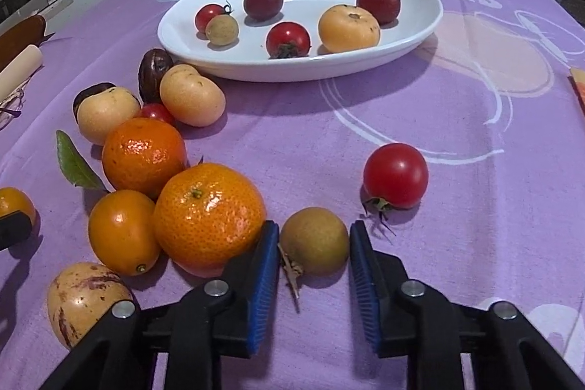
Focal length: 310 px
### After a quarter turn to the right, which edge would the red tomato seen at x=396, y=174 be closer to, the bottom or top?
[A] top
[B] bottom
[B] bottom

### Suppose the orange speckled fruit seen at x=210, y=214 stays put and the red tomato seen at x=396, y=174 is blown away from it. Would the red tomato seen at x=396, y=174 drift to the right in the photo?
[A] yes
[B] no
[A] yes

